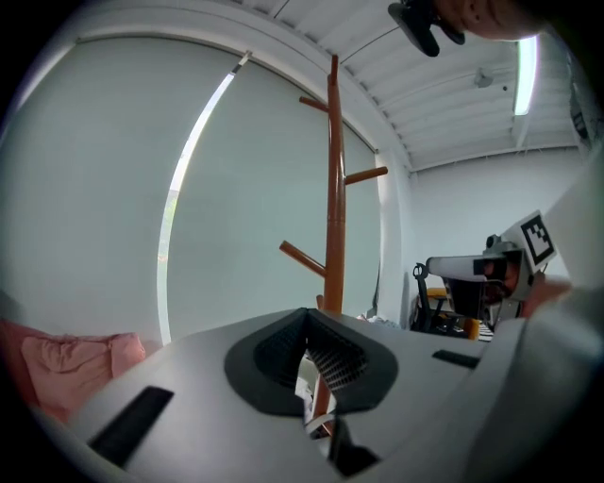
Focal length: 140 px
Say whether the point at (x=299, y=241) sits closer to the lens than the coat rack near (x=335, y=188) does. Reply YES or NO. NO
